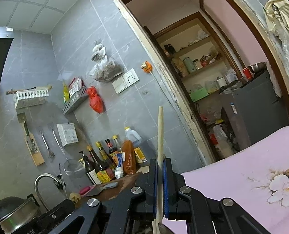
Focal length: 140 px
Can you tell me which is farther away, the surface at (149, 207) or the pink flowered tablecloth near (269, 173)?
The pink flowered tablecloth near (269, 173) is the farther one.

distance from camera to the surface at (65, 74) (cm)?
That's 104.1 cm.

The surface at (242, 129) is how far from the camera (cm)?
Roughly 101.3 cm.

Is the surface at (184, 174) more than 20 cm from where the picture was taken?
Yes

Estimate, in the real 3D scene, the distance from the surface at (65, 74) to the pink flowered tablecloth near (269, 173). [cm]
That's roughly 138.3 cm.

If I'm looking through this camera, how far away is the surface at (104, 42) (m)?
I'd estimate 0.855 m.

